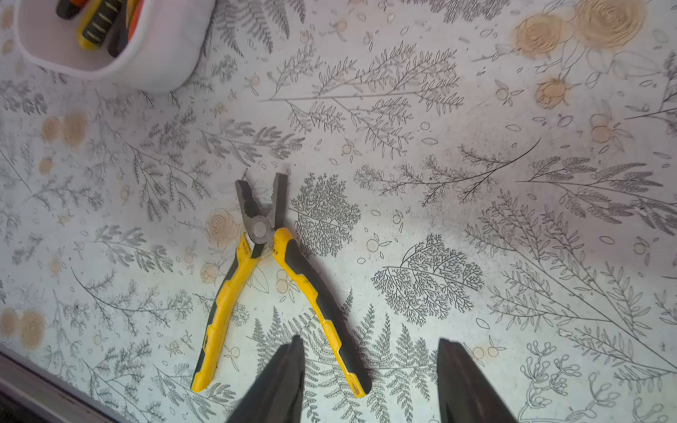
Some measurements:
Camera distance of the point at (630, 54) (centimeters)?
17.0 centimeters
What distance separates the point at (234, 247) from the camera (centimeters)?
27.4 centimeters
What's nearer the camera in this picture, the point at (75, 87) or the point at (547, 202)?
The point at (547, 202)
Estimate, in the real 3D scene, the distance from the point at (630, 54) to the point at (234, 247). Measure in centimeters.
31.0 centimeters
